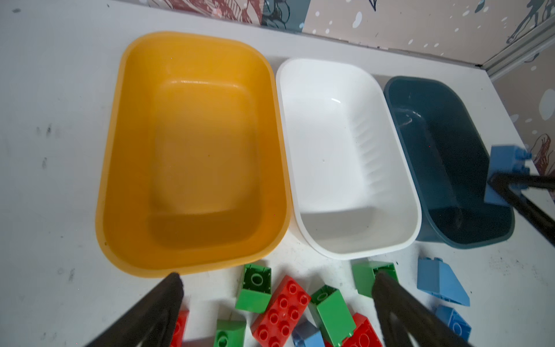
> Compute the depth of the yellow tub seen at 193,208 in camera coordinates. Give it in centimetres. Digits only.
23.0
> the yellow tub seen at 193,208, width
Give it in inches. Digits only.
6.5
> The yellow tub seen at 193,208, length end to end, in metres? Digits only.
0.244
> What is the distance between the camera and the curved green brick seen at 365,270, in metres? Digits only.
0.231
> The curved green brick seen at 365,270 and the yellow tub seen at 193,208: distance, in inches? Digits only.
8.4
